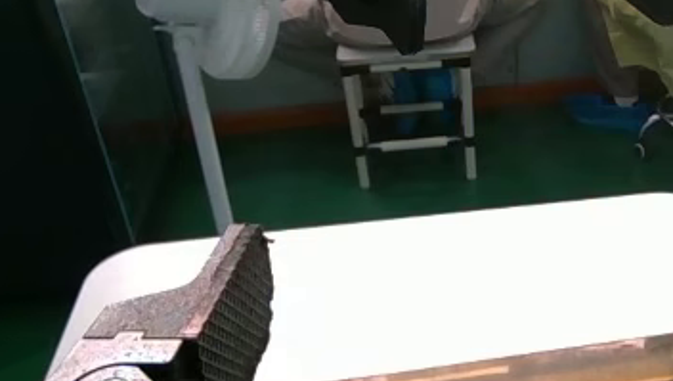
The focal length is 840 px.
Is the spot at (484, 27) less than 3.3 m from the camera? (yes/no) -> Yes
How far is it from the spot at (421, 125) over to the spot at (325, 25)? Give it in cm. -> Around 44.0 cm
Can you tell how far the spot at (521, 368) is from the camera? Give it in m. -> Around 0.584 m
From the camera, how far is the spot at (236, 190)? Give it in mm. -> Around 2593 mm
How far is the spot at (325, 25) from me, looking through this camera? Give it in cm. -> Around 238.0 cm
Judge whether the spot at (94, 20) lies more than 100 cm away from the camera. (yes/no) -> Yes
